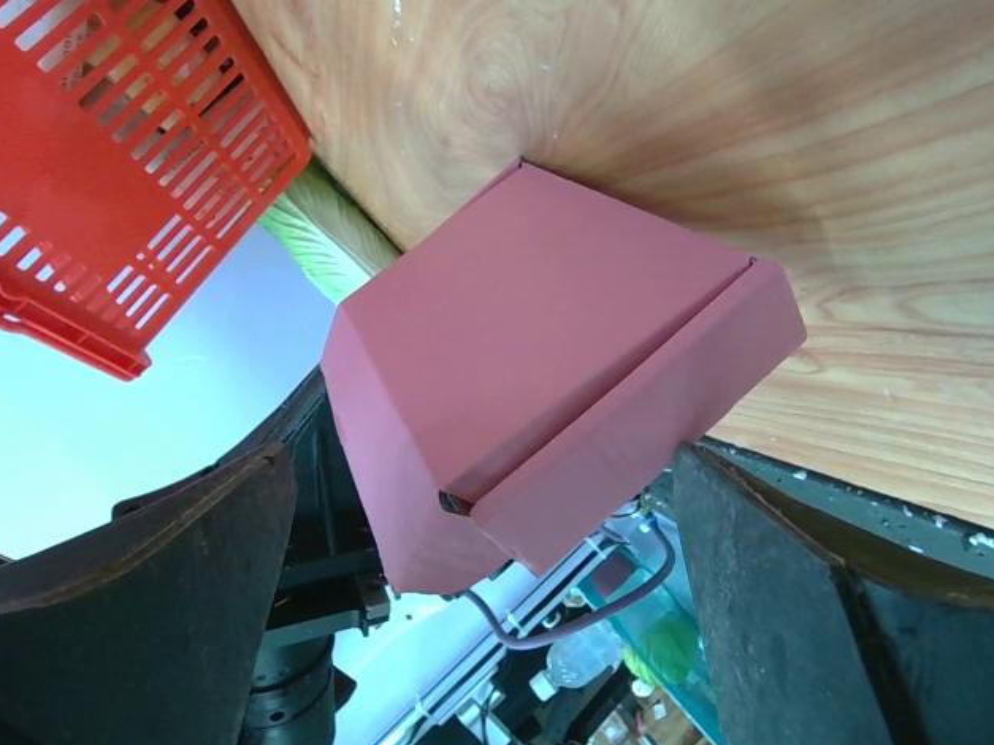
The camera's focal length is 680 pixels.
- the slim pink card box breadth (inches): 4
- the slim pink card box depth from viewpoint (inches): 6
